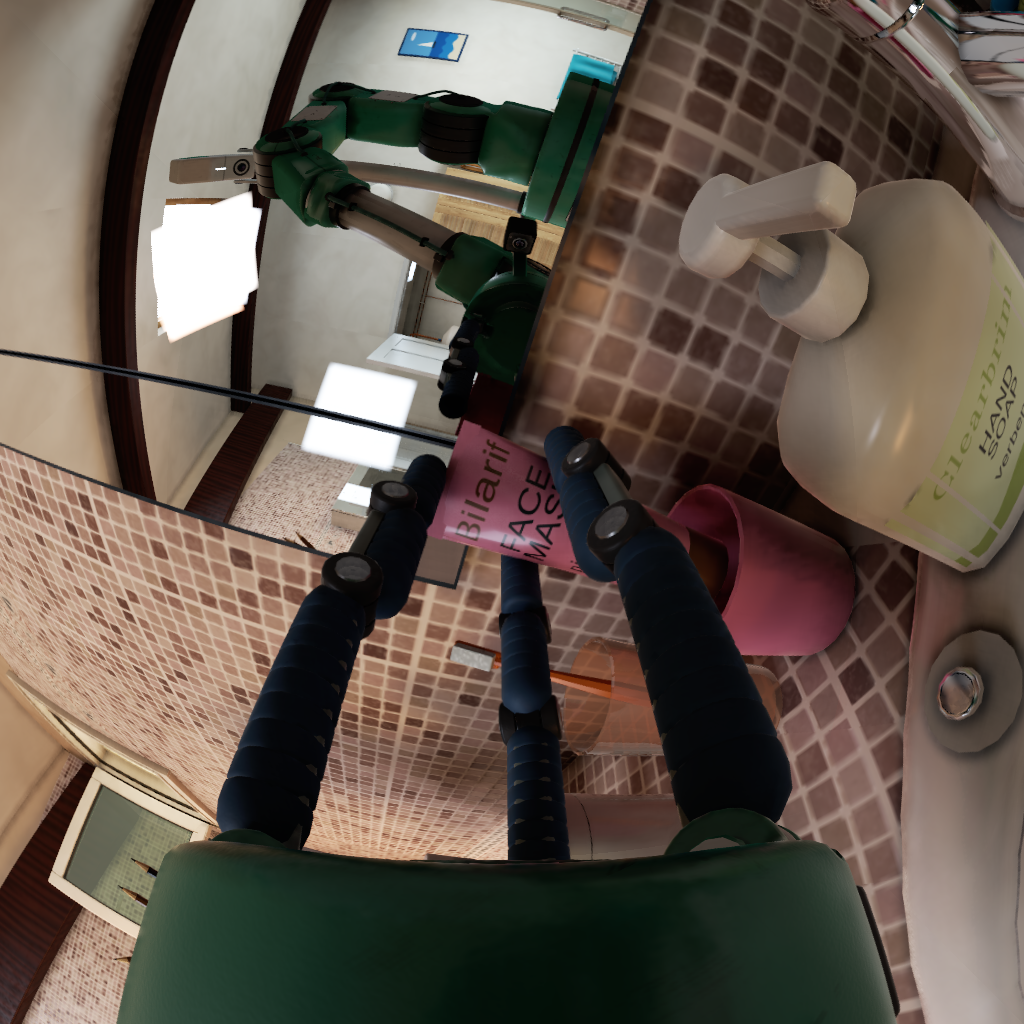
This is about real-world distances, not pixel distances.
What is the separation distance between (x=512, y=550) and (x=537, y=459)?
0.037m

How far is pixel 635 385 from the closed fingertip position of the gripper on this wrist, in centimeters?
9.8

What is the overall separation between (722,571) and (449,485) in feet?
0.380

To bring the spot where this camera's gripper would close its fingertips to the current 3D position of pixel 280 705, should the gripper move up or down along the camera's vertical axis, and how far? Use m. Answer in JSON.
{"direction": "down", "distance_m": 0.034}

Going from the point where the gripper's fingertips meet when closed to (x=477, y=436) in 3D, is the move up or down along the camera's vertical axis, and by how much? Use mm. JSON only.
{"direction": "up", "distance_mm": 27}

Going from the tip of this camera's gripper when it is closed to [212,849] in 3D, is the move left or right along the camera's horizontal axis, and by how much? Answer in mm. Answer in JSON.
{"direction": "left", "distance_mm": 22}

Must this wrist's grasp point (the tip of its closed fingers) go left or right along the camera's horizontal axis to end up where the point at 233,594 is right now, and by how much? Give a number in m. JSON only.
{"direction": "left", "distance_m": 0.222}

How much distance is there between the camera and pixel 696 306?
182mm

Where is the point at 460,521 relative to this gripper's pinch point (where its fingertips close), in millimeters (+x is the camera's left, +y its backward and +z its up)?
(17, -5, -5)

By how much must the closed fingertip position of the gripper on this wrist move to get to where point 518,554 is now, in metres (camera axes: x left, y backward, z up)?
(-0.006, -0.007, -0.018)

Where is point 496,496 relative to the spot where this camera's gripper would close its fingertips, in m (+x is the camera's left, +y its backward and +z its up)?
(0.003, 0.000, 0.004)

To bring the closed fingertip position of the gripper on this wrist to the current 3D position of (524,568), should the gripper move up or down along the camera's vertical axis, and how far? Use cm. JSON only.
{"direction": "down", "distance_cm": 2.4}

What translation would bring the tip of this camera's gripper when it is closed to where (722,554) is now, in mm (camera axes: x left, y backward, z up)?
(-91, -1, -19)

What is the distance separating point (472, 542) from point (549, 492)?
0.037 meters

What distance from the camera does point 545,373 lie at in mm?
205

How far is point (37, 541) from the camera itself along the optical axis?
0.285 metres

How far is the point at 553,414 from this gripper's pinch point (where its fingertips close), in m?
0.073

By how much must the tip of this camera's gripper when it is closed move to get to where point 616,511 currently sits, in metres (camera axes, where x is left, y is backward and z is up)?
(-0.026, 0.075, -0.001)

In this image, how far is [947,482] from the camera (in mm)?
73

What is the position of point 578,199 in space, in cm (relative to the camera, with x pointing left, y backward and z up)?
(-2.6, -14.2, 12.3)
